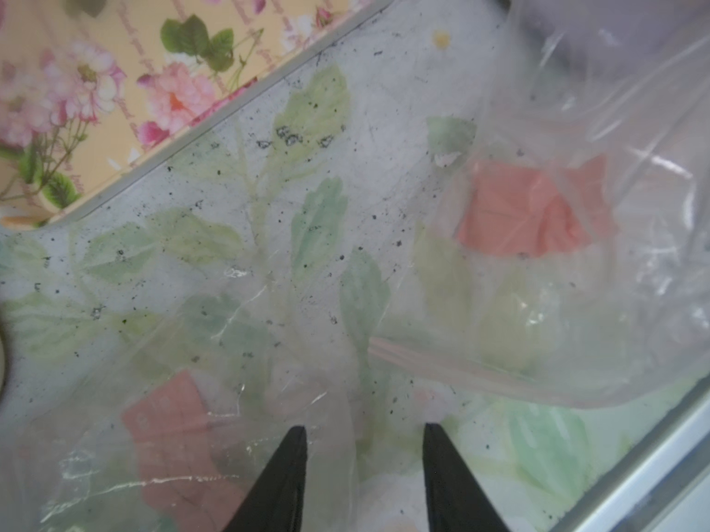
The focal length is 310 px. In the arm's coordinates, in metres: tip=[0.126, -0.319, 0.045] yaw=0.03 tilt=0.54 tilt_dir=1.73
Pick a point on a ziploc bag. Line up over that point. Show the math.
Ziploc bag: at (128, 473)
Where the gripper would land: (375, 402)
Offset right in the image ≈ -0.108 m
Offset up in the image ≈ -0.031 m
Image right, in the arm's axes = (cos(yaw), sin(yaw)) = (cos(0.03), sin(0.03)) = (1.000, 0.030)
Image up, in the arm's axes = (-sin(yaw), cos(yaw)) = (-0.030, 1.000)
Move = offset right × image right + offset up × image up = -0.108 × (1.000, 0.030) + (-0.031) × (-0.030, 1.000) = (-0.107, -0.034) m
Target = tip + move = (0.126, -0.319) + (-0.107, -0.034) = (0.019, -0.353) m
Distance to move = √((-0.107)² + (-0.034)²) = 0.112 m
Lined up already (within 0.02 m)? 0.112 ≥ 0.02, so no
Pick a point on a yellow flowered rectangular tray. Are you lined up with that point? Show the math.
Yellow flowered rectangular tray: at (76, 89)
Where the gripper would land: (375, 402)
Offset right in the image ≈ -0.141 m
Offset up in the image ≈ 0.134 m
Image right, in the arm's axes = (cos(yaw), sin(yaw)) = (cos(0.03), sin(0.03)) = (1.000, 0.030)
Image up, in the arm's axes = (-sin(yaw), cos(yaw)) = (-0.030, 1.000)
Move = offset right × image right + offset up × image up = -0.141 × (1.000, 0.030) + 0.134 × (-0.030, 1.000) = (-0.145, 0.130) m
Target = tip + move = (0.126, -0.319) + (-0.145, 0.130) = (-0.019, -0.189) m
Distance to move = √((-0.145)² + 0.130²) = 0.195 m
Lined up (within 0.02 m)? 0.195 ≥ 0.02, so no
